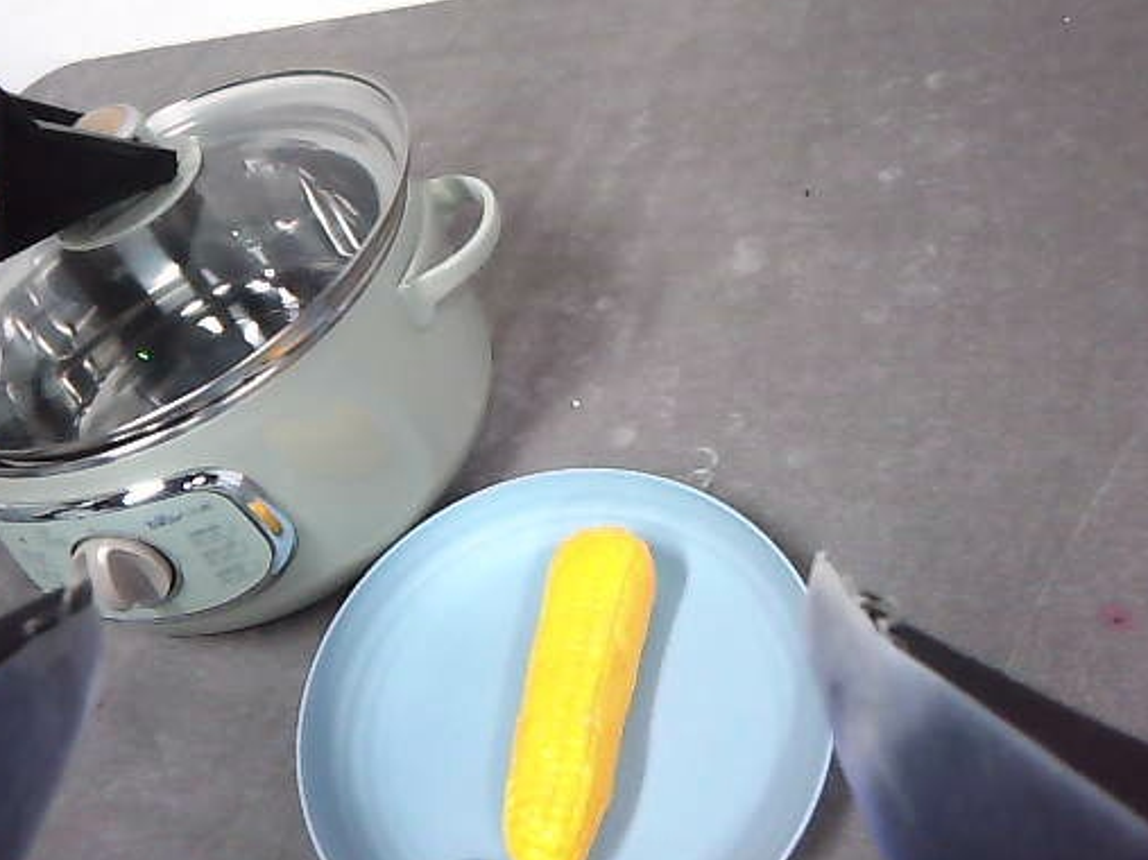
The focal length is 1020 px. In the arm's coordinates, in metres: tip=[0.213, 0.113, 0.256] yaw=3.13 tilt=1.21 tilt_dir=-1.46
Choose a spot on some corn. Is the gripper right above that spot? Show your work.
Corn: pixel (596, 605)
Going straight down, the gripper lands: below the image
Error right in the image ~ -0.009 m
Error up in the image ~ 0.145 m
Image right, in the arm's axes = (cos(yaw), sin(yaw)) = (cos(3.13), sin(3.13)) = (-1.000, 0.012)
Image up, in the arm's axes = (-sin(yaw), cos(yaw)) = (-0.012, -1.000)
Move = error right * image right + error up * image up = -0.009 * (-1.000, 0.012) + 0.145 * (-0.012, -1.000) = (0.007, -0.145) m
Goal = tip + move = (0.213, 0.113) + (0.007, -0.145) = (0.220, -0.032) m
Distance to move = sqrt(0.007**2 + (-0.145)**2) = 0.145 m
Lined up (within 0.02 m)? 0.145 >= 0.02, so no
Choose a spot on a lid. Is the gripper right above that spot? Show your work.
Lid: pixel (109, 336)
Going straight down, the gripper lands: below the image
Error right in the image ~ -0.242 m
Error up in the image ~ 0.335 m
Image right, in the arm's axes = (cos(yaw), sin(yaw)) = (cos(3.13), sin(3.13)) = (-1.000, 0.012)
Image up, in the arm's axes = (-sin(yaw), cos(yaw)) = (-0.012, -1.000)
Move = error right * image right + error up * image up = -0.242 * (-1.000, 0.012) + 0.335 * (-0.012, -1.000) = (0.238, -0.338) m
Goal = tip + move = (0.213, 0.113) + (0.238, -0.338) = (0.451, -0.225) m
Distance to move = sqrt(0.238**2 + (-0.338)**2) = 0.413 m
Lined up (within 0.02 m)? 0.413 >= 0.02, so no
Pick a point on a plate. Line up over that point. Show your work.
Plate: pixel (410, 695)
Going straight down, the gripper lands: below the image
Error right in the image ~ -0.093 m
Error up in the image ~ 0.144 m
Image right, in the arm's axes = (cos(yaw), sin(yaw)) = (cos(3.13), sin(3.13)) = (-1.000, 0.012)
Image up, in the arm's axes = (-sin(yaw), cos(yaw)) = (-0.012, -1.000)
Move = error right * image right + error up * image up = -0.093 * (-1.000, 0.012) + 0.144 * (-0.012, -1.000) = (0.091, -0.145) m
Goal = tip + move = (0.213, 0.113) + (0.091, -0.145) = (0.304, -0.032) m
Distance to move = sqrt(0.091**2 + (-0.145)**2) = 0.171 m
Lined up to begin with (within 0.02 m)? 0.171 >= 0.02, so no
